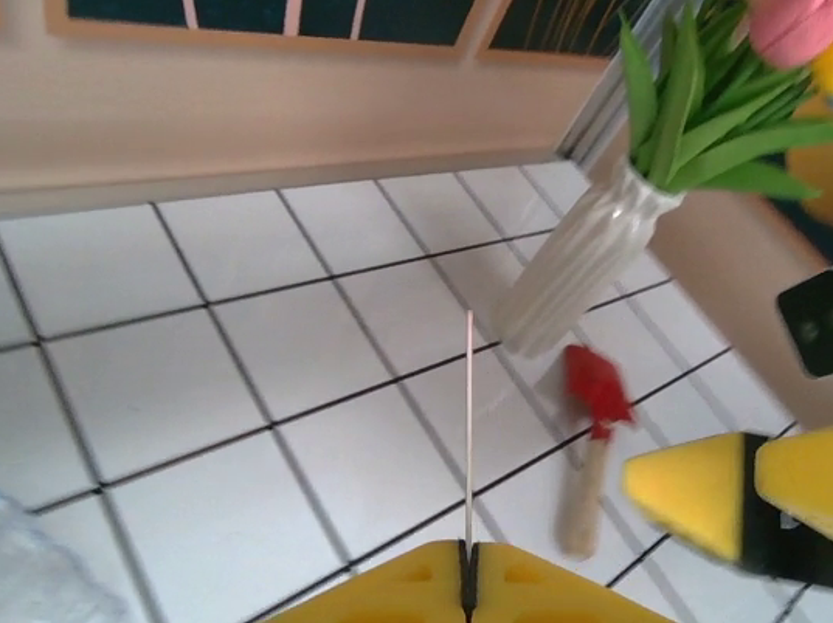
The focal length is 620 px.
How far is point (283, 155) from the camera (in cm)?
52.7
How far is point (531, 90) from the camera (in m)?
0.669
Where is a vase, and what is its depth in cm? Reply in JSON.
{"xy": [607, 230], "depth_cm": 41.4}
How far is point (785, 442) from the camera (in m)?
0.170
